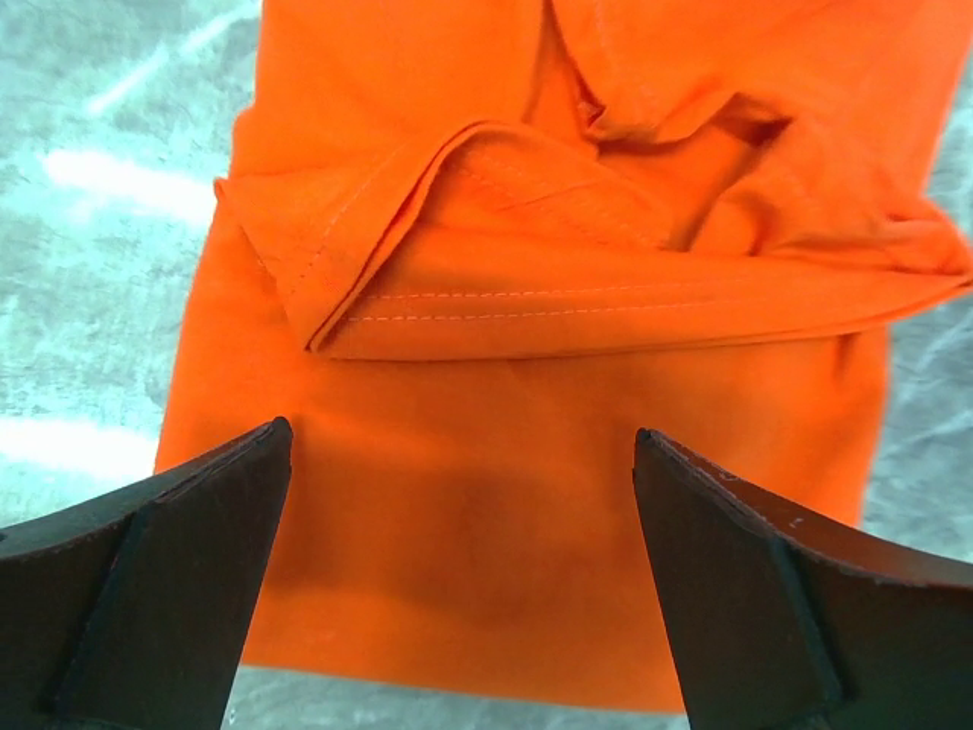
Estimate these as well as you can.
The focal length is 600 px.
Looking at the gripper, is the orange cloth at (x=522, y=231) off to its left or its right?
right

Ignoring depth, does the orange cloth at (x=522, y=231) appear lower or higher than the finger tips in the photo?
higher

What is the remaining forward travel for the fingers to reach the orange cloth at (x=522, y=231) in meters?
0.054 m

